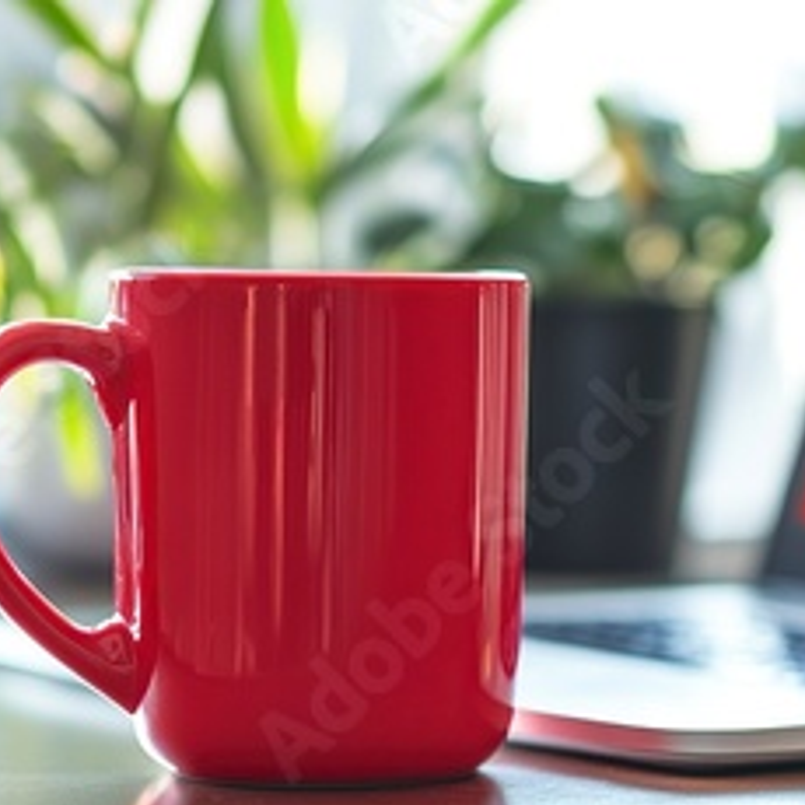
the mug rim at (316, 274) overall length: 92 mm.
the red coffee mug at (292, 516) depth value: 912 mm.
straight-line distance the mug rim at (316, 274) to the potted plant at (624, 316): 503 mm.
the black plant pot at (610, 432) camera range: 1408 mm.
